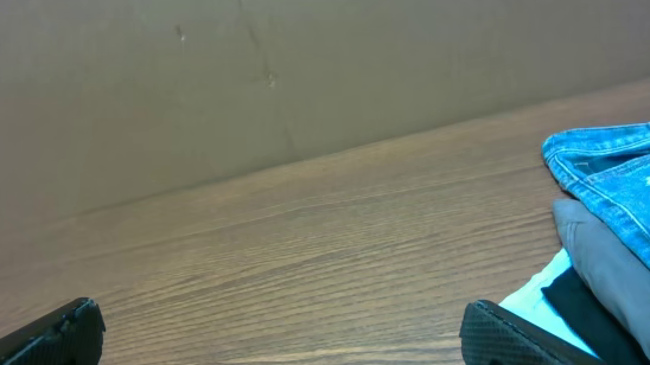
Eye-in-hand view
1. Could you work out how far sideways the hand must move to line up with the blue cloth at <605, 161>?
Estimate: 31.8 centimetres right.
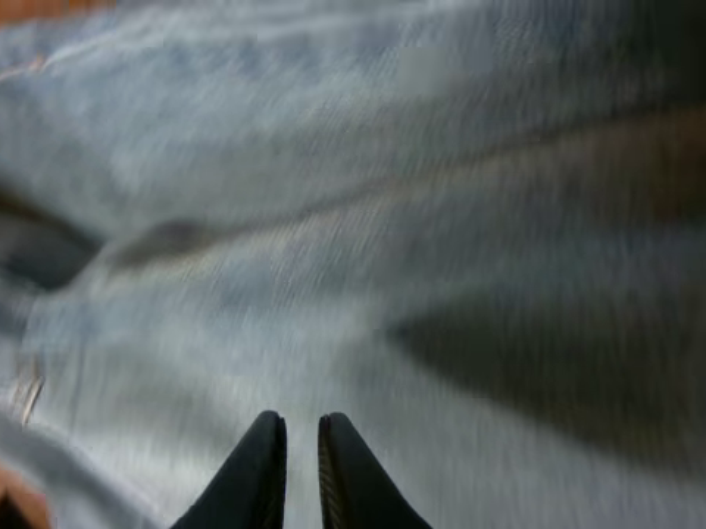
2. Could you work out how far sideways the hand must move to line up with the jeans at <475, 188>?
Estimate: 3.5 centimetres right.
